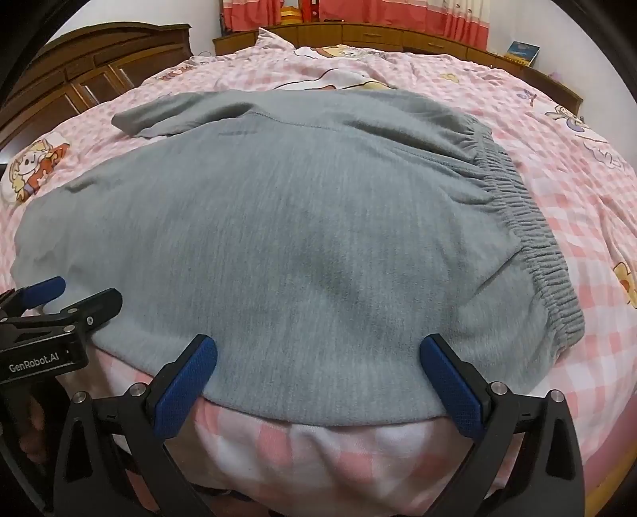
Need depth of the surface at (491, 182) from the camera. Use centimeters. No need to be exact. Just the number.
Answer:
15
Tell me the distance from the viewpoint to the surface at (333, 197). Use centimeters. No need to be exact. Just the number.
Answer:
13
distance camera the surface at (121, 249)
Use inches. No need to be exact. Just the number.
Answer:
5
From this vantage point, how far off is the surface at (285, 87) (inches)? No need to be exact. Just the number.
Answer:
13
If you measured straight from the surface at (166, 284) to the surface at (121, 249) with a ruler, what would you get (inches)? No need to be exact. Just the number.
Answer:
2
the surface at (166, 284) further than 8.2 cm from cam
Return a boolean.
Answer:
True
